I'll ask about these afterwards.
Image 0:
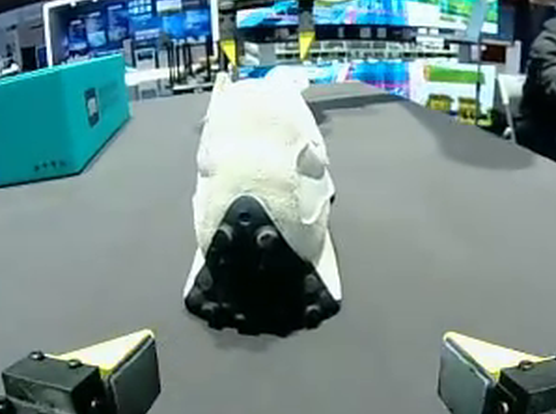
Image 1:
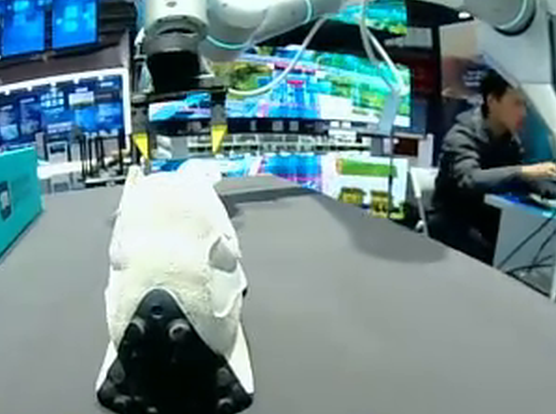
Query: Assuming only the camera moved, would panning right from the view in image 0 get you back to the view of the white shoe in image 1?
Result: Yes.
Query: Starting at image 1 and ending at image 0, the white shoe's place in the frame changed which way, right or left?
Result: Right.
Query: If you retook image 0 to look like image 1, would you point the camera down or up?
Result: Up.
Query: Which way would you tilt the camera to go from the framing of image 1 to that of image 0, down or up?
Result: Down.
